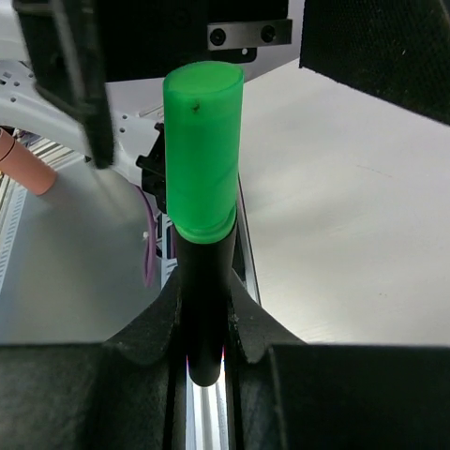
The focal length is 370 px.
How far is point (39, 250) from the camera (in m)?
0.648
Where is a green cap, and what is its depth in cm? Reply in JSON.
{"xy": [201, 91], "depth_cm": 6.5}
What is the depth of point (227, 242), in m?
0.090
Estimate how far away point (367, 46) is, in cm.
9.8
